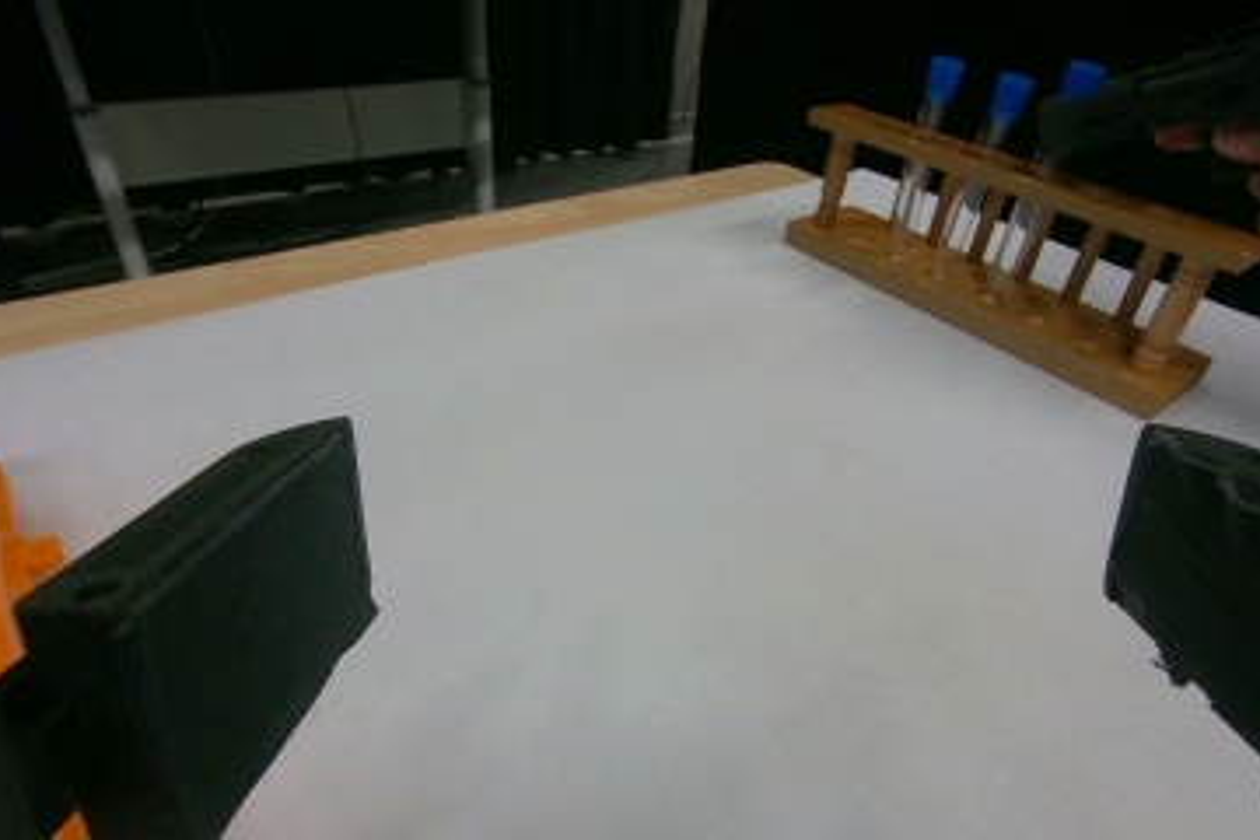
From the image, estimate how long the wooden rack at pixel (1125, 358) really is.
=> Approximately 21.4 cm
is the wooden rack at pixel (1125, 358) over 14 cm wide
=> Nope
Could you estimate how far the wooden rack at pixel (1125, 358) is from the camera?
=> Approximately 37.9 cm
